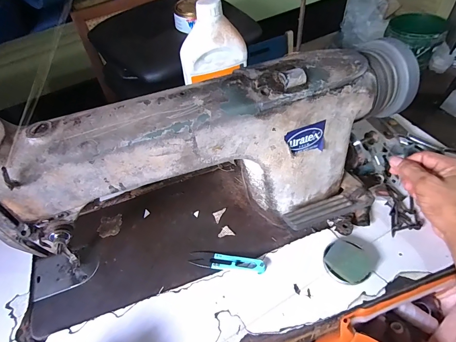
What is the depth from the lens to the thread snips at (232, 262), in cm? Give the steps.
Opposite edges: (191, 255), (266, 266)
Actual size parallel to the image plane: about 10.4 cm
Apparent size = sqrt((266 - 191)^2 + (266 - 255)^2) = 76 px
Focal length: about 290 px
Depth = focal length * actual size / apparent size = 290 * 10.4 / 76 = 39.7 cm
